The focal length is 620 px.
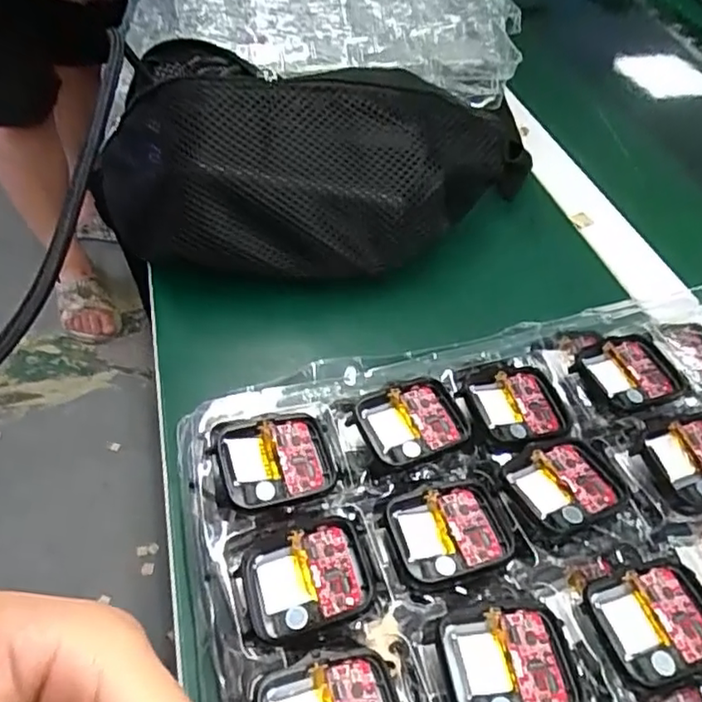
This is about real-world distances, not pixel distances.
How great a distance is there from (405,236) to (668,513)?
0.202m

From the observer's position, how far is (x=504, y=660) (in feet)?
0.657

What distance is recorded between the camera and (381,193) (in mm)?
357

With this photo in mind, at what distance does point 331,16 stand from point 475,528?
1.468ft

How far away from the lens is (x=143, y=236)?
0.392m

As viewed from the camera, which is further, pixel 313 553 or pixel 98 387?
pixel 98 387

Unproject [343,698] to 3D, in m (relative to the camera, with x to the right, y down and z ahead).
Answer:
(-0.002, 0.107, 0.192)

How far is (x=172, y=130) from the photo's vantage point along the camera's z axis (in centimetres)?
35.1

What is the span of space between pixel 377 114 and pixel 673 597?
283 mm

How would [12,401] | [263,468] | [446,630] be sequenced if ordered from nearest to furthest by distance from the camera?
1. [446,630]
2. [263,468]
3. [12,401]

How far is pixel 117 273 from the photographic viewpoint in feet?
4.551

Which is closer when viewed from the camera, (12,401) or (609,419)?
(609,419)

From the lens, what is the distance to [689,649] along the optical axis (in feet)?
0.685

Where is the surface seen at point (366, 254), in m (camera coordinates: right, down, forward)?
(0.009, -0.057, 0.369)

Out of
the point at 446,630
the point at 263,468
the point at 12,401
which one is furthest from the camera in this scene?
the point at 12,401

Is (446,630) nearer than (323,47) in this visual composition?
Yes

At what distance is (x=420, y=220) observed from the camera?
1.207 ft

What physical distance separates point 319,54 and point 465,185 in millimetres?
198

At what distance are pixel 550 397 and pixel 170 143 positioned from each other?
0.817 feet

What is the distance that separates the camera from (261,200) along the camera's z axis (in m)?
0.349

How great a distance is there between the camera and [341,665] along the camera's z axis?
0.197 meters

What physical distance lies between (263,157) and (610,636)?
28.2 centimetres

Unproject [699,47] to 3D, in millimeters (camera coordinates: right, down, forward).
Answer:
(445, -387, 794)
